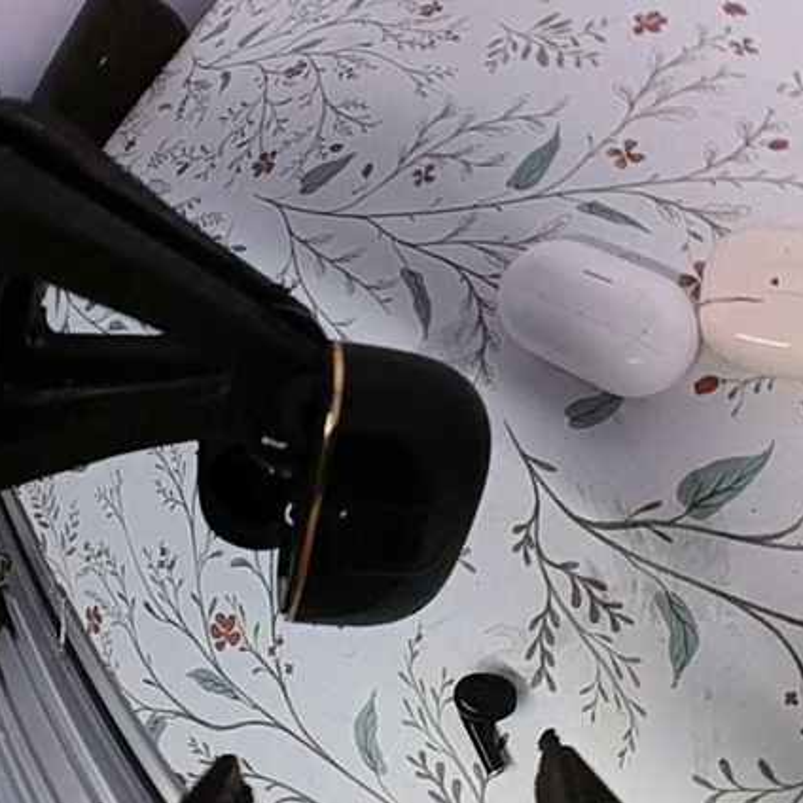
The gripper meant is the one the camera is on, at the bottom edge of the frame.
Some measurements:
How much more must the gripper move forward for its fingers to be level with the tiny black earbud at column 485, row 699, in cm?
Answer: Estimated 6.7 cm.
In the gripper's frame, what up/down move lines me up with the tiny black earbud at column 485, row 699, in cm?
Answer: Move 5.4 cm down.
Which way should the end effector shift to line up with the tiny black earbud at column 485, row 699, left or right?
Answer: Right.
